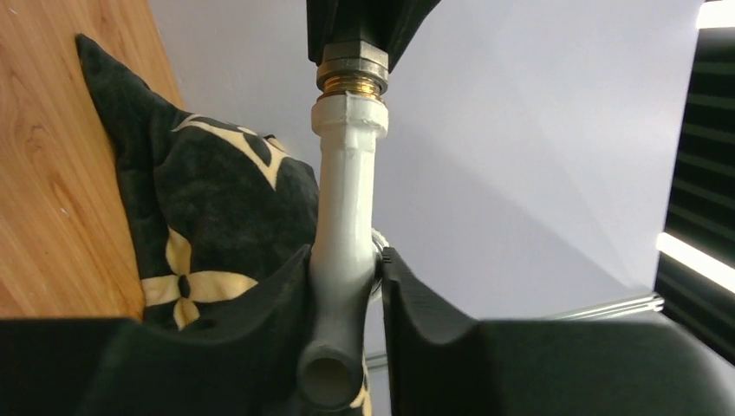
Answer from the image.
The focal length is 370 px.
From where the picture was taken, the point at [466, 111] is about 686 mm away.
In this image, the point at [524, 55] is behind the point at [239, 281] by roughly 266 mm.
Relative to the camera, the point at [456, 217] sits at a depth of 769 mm.
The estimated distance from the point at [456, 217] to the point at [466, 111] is 216 mm.
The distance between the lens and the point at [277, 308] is 86 mm.
